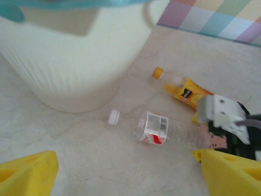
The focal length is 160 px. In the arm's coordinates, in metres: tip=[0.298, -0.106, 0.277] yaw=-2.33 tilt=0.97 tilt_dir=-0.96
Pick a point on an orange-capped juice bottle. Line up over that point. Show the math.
Orange-capped juice bottle: at (185, 90)
Spot straight below the gripper: (91, 176)
Gap right in the image ≈ 0.203 m
Gap up in the image ≈ 0.190 m
Image right, in the arm's axes = (cos(yaw), sin(yaw)) = (cos(-2.33), sin(-2.33)) = (-0.688, -0.725)
Image up, in the arm's axes = (-sin(yaw), cos(yaw)) = (0.725, -0.688)
Move = gap right × image right + gap up × image up = 0.203 × (-0.688, -0.725) + 0.190 × (0.725, -0.688) = (-0.002, -0.278) m
Target = tip + move = (0.298, -0.106) + (-0.002, -0.278) = (0.296, -0.384) m
Length of the move = √((-0.002)² + (-0.278)²) = 0.278 m
Lined up already (within 0.02 m)? 0.278 ≥ 0.02, so no
